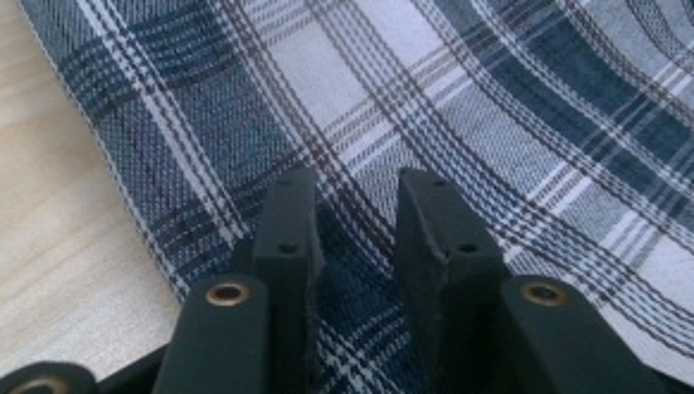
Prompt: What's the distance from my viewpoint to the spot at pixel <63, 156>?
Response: approximately 0.120 metres

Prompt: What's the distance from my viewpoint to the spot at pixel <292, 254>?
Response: approximately 0.074 metres

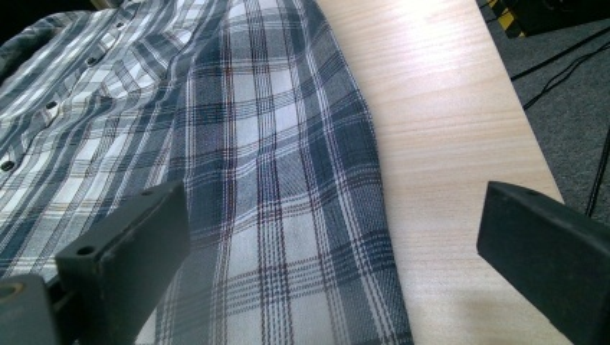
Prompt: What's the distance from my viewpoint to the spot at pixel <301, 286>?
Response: approximately 0.136 metres

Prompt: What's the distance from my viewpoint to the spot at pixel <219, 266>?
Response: approximately 0.155 metres

